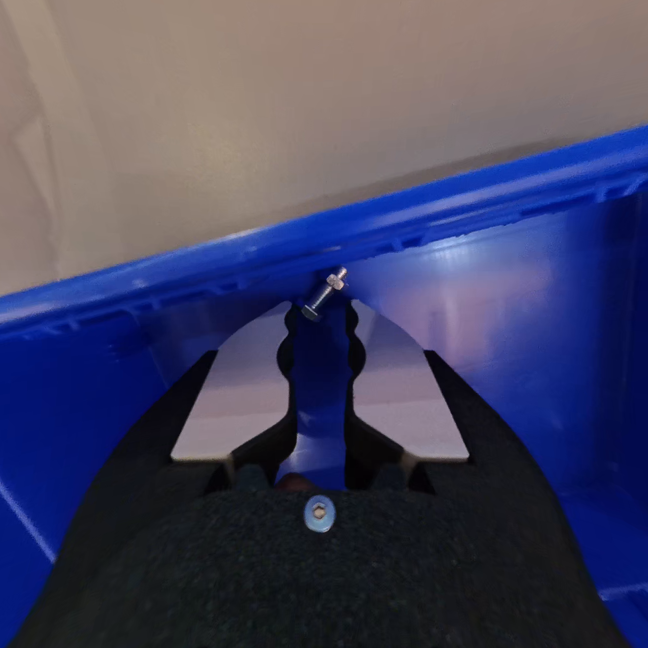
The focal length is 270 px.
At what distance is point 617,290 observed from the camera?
0.14 metres

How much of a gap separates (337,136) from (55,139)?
0.441 feet

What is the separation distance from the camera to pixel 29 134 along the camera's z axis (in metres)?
0.13

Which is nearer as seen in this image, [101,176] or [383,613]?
[383,613]

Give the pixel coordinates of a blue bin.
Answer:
(456, 224)

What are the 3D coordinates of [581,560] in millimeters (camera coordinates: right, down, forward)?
(44, 41, 47)

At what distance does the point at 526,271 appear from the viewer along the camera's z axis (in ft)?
0.46

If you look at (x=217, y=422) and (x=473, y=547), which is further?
(x=217, y=422)

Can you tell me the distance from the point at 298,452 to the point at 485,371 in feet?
0.41

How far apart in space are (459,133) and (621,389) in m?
0.17

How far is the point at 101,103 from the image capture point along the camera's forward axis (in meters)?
0.12

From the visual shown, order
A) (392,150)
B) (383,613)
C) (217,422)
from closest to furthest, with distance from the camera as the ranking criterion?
(383,613) → (217,422) → (392,150)

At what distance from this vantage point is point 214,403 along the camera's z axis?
0.07 metres

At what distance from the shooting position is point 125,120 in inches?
5.00

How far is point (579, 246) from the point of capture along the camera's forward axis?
0.14 m

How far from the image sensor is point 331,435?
0.566ft

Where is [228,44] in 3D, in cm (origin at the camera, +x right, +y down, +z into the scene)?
(-4.2, -12.2, 11.9)

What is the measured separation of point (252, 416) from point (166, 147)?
0.447ft
